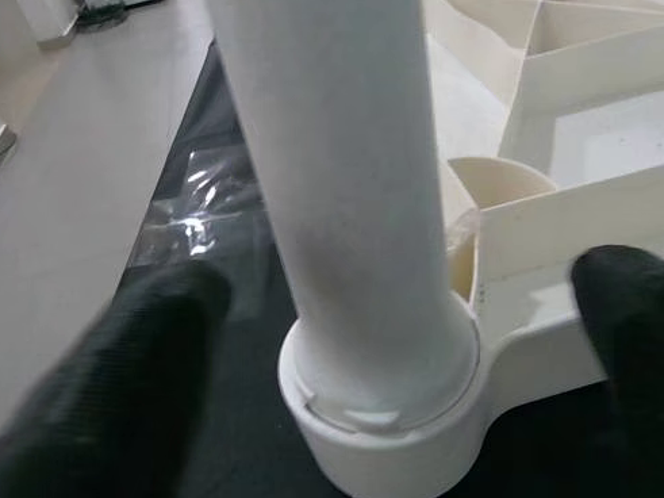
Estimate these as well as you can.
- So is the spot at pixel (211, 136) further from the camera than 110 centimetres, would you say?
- No
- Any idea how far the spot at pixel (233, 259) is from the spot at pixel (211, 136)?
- 16.7 centimetres
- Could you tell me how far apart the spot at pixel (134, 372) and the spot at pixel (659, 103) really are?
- 33.0 centimetres
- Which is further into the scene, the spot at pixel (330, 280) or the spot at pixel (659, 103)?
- The spot at pixel (659, 103)
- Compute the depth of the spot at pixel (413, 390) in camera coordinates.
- 14.3 centimetres
